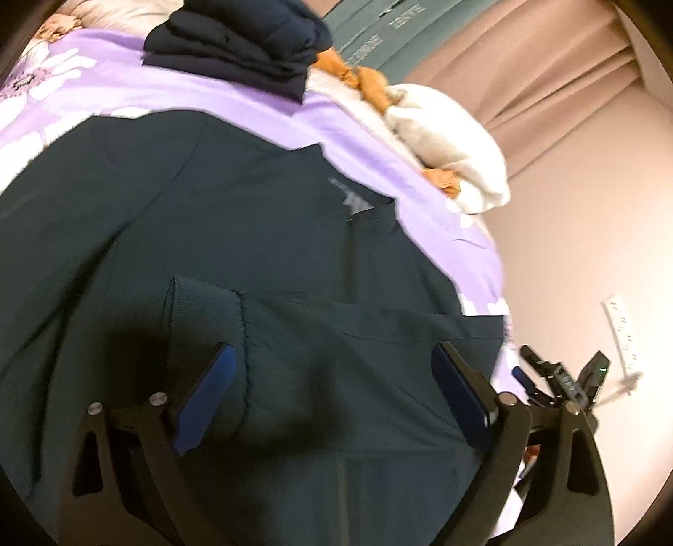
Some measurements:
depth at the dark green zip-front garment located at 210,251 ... 16.7 centimetres
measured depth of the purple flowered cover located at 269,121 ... 33.1 centimetres
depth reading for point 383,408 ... 18.8 centimetres
